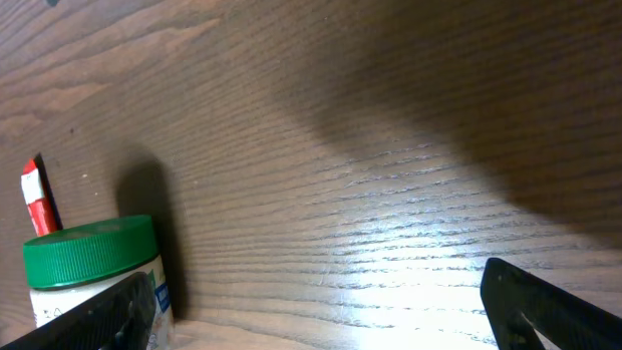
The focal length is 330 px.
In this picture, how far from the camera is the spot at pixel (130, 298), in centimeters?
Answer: approx. 8.4 cm
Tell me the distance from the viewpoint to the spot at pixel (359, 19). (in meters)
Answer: approx. 0.137 m
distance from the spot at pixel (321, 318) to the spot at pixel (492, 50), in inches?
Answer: approx. 5.6 in
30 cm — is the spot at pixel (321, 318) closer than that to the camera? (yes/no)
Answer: yes
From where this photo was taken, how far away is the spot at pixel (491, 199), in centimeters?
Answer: approx. 12.5 cm
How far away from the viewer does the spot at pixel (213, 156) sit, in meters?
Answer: approx. 0.185 m
